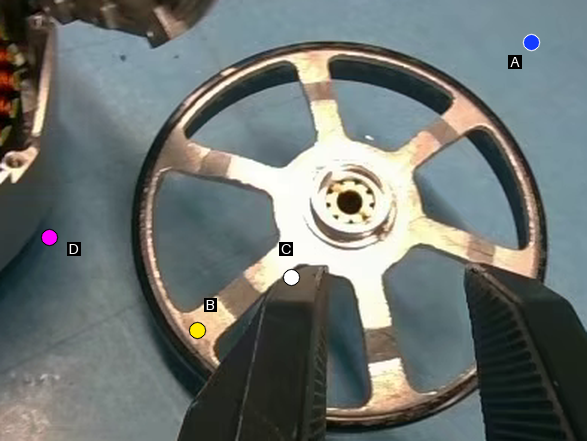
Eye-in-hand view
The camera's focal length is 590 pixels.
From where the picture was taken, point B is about 0.111 meters away.
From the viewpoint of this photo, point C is 0.119 meters away.
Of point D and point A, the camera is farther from point A.
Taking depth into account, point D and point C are 0.053 meters apart.
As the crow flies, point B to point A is 0.177 meters.
